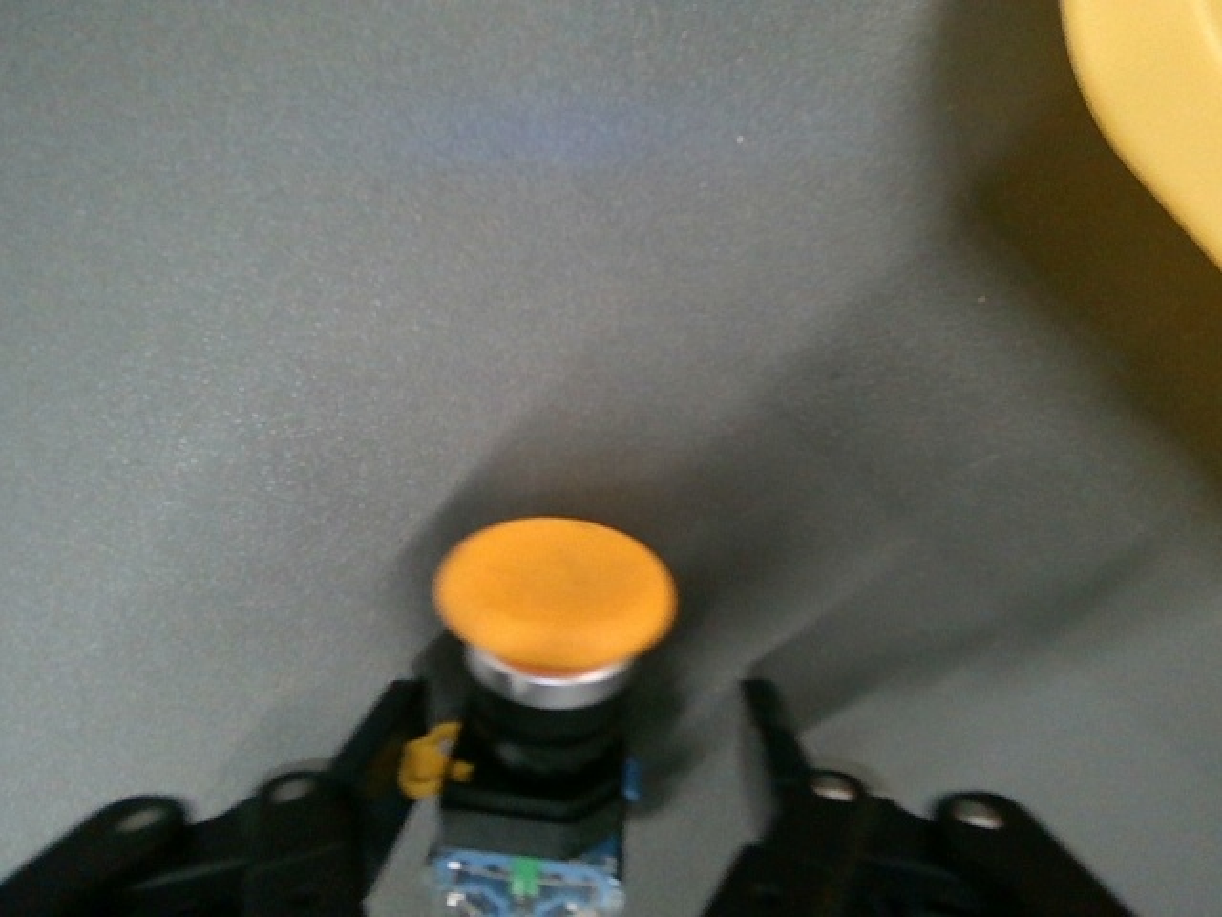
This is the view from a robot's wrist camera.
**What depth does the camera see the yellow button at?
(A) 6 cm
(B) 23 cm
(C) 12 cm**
C

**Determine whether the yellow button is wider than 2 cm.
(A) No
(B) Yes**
B

